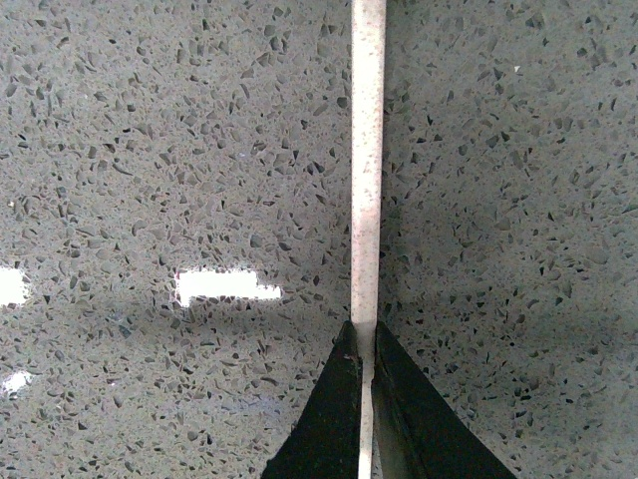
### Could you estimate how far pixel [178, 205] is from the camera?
9.8cm.

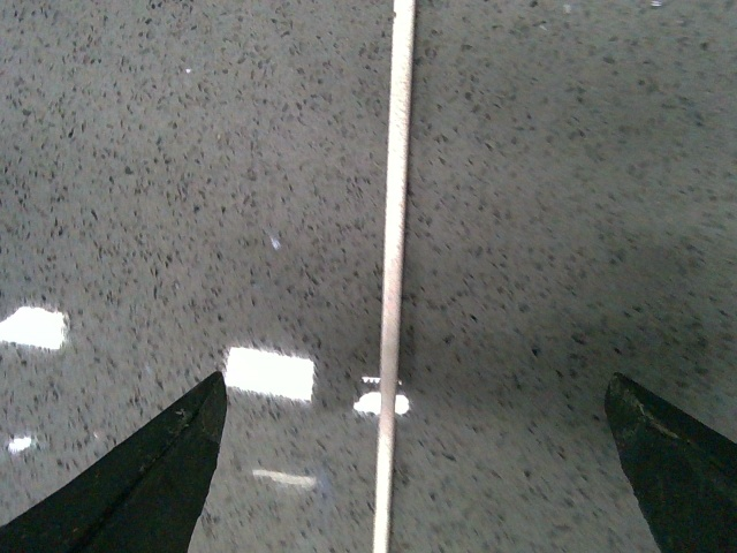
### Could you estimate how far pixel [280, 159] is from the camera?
16.0cm.

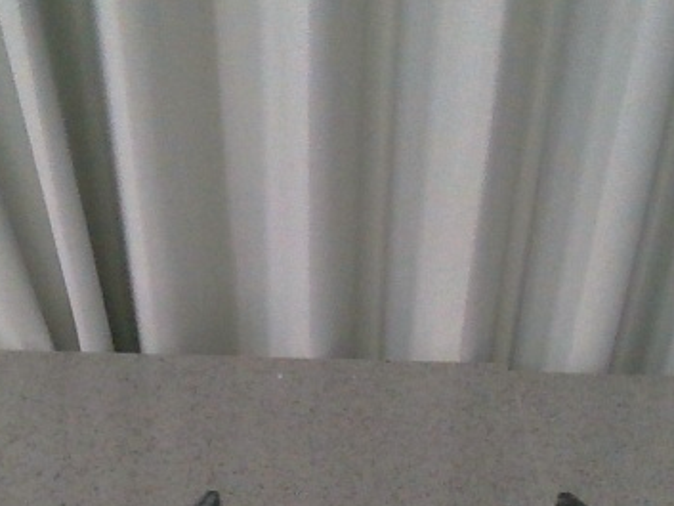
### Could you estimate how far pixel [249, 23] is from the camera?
58.8cm.

